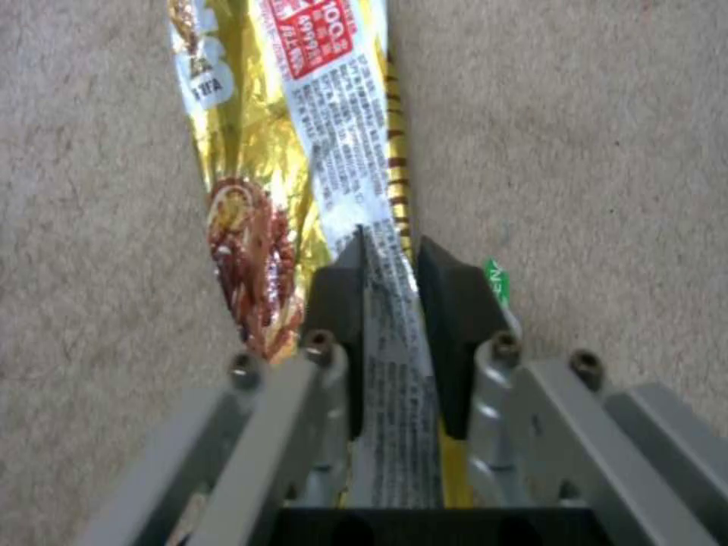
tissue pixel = Tissue not visible
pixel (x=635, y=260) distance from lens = 5 inches
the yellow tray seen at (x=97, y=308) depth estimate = Can't see any yellow tray
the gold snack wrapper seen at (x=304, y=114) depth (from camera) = 5 inches
